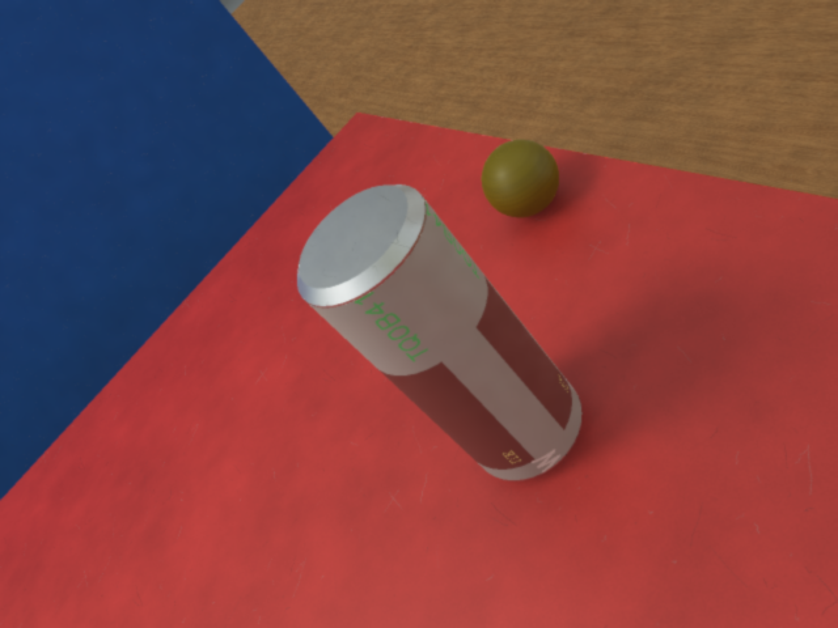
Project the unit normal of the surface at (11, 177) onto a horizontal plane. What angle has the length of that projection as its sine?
~90 degrees
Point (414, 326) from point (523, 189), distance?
~17.3 centimetres
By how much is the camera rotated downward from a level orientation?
~37 degrees
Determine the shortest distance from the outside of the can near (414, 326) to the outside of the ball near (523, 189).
~10.1 centimetres
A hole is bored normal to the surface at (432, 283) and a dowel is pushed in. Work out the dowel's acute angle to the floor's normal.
~90 degrees
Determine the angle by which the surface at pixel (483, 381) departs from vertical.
~0 degrees
